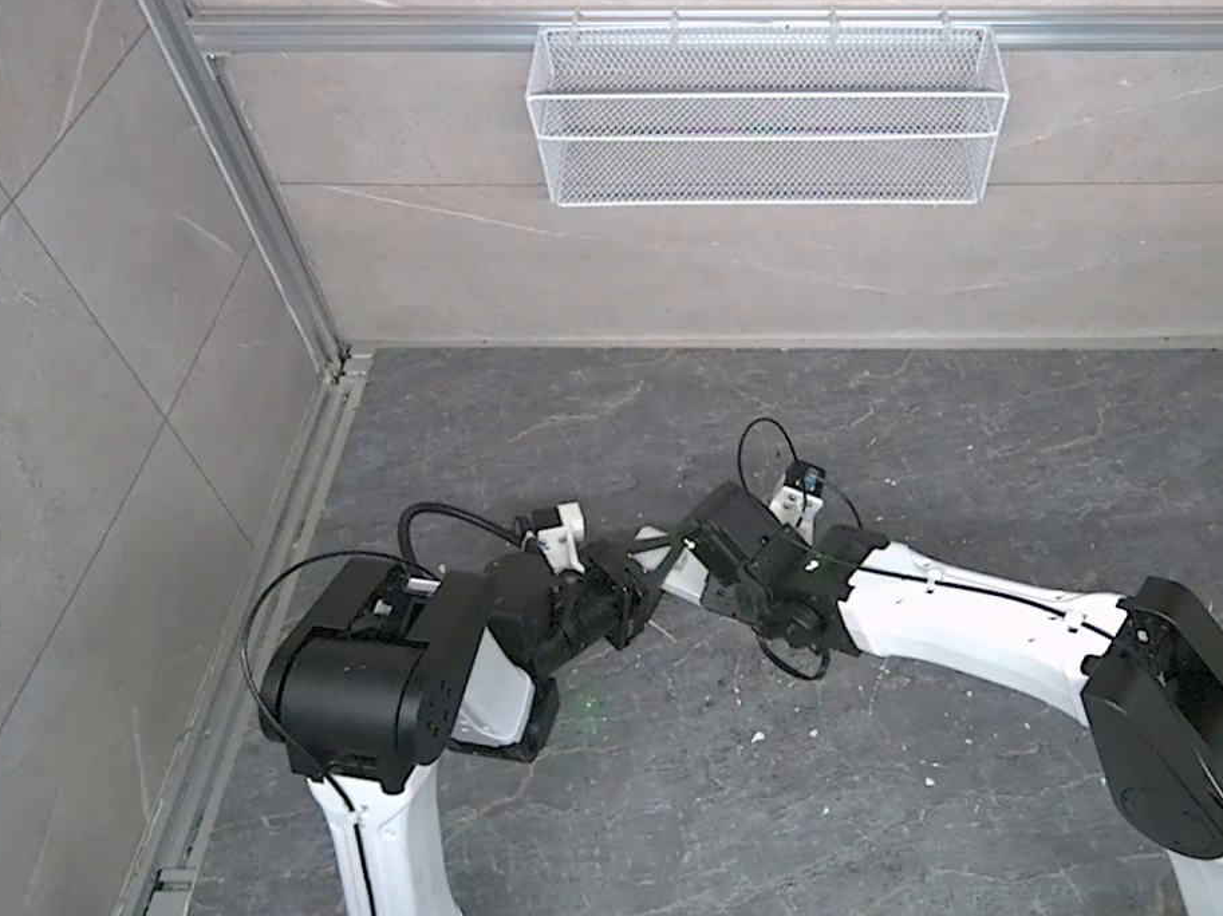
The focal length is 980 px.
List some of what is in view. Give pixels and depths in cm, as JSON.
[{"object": "white wire mesh basket", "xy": [887, 123], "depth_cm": 90.2}]
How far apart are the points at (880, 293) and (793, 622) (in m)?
0.639
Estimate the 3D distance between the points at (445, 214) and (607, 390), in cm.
27.4
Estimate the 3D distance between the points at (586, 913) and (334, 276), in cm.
79.1
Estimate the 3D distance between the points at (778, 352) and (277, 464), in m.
0.619
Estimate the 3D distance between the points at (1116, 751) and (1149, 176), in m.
0.765
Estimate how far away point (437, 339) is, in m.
1.257
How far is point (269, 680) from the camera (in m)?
0.536
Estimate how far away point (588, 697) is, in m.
0.939
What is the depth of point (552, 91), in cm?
93.1
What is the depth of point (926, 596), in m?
0.610
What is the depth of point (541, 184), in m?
0.941
